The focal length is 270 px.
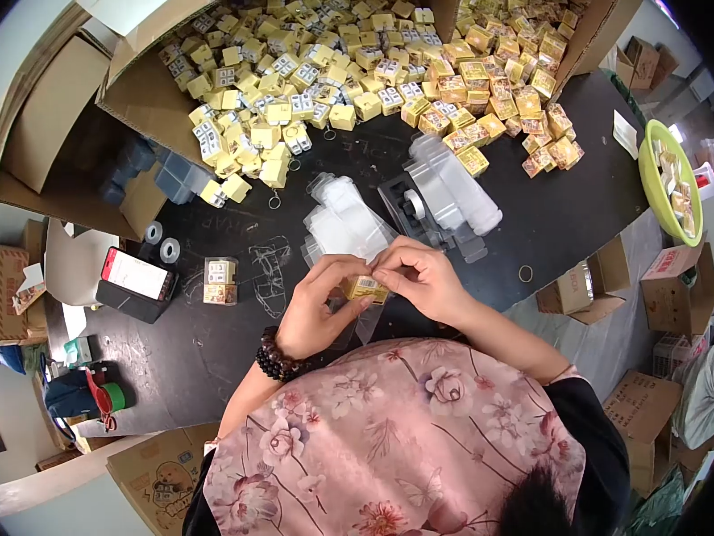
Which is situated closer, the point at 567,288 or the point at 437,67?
the point at 437,67

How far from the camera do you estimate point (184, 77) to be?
400 millimetres

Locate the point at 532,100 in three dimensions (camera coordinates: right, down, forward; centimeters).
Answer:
(33.7, -31.6, 36.5)

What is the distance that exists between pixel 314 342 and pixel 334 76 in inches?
19.26

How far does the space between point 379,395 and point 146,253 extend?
0.523 meters

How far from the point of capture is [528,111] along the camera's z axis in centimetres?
38.6

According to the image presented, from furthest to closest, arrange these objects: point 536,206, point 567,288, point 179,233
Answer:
point 567,288 → point 179,233 → point 536,206

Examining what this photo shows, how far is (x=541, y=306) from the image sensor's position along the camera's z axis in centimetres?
94.0

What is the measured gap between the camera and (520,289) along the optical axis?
441 millimetres

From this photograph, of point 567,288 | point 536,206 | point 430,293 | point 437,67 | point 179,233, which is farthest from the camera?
point 567,288

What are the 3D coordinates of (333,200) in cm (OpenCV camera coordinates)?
(-3.9, -11.5, 45.4)

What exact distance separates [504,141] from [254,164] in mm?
513

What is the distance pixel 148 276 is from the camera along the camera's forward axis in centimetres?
45.4

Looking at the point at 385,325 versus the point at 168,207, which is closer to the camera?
the point at 385,325

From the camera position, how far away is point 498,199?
1.532 feet

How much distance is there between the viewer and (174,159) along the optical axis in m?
0.473

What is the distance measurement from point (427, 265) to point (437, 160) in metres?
0.246

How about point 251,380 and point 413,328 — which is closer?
point 251,380

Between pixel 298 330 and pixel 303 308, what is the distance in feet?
0.084

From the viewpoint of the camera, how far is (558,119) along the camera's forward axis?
1.239ft

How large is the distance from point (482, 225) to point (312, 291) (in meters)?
0.302

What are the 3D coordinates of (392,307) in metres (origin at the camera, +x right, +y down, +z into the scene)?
(0.060, 0.067, 0.459)

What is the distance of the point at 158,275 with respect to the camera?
18.51 inches
